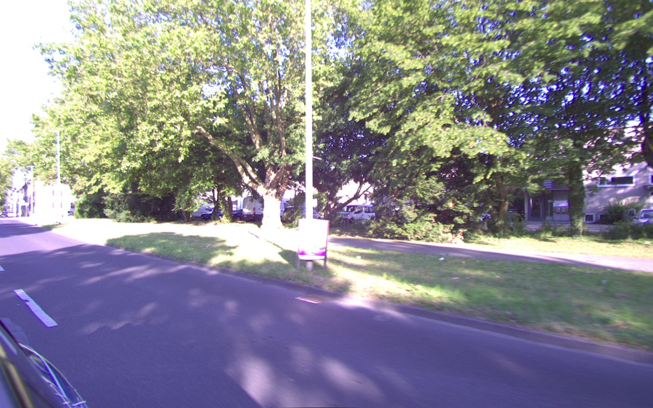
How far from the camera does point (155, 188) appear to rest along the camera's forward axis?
98.5 feet

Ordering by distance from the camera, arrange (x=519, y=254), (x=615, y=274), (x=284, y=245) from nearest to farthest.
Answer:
(x=615, y=274)
(x=519, y=254)
(x=284, y=245)

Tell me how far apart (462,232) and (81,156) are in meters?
35.6

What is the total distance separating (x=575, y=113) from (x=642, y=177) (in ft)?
66.9

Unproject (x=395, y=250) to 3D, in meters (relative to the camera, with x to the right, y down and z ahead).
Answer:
(2.21, 1.38, 10.17)

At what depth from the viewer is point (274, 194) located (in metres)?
22.9

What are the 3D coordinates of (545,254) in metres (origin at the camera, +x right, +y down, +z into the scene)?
(6.04, 1.36, 9.14)

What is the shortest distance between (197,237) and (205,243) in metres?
2.56

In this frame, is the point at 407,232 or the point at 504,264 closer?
the point at 504,264

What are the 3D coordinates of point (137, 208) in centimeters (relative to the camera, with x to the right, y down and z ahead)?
(-1924, 62, 3550)

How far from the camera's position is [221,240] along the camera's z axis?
12784 mm

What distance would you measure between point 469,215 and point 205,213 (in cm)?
3130

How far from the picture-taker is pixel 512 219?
606 inches

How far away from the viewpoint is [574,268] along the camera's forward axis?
6.82m

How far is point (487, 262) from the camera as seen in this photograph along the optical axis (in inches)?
301

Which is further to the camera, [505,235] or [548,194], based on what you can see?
[548,194]

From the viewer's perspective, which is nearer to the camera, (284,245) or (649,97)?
(284,245)

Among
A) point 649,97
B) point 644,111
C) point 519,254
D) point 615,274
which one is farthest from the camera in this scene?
point 649,97

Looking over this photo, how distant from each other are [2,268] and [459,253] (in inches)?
451

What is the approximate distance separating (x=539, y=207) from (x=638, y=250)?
23610 millimetres

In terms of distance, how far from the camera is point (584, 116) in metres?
12.9

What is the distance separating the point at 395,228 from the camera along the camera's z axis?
618 inches

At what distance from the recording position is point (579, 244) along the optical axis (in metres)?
12.5
